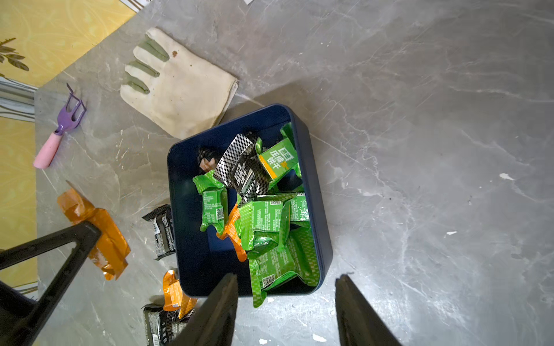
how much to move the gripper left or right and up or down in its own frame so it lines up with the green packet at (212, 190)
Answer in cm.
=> 10 cm left and 6 cm down.
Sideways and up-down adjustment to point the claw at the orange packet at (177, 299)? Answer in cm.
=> 16 cm left and 21 cm down.
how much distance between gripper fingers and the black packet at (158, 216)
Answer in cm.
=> Around 31 cm.
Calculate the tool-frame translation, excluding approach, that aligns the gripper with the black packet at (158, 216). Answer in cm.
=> 21 cm left and 12 cm down.
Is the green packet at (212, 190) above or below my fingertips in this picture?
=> Above.
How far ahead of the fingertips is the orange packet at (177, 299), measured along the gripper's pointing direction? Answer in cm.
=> Around 12 cm.
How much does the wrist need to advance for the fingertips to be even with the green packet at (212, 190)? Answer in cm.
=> Around 18 cm.
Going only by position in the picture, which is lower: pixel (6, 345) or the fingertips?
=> Pixel (6, 345).
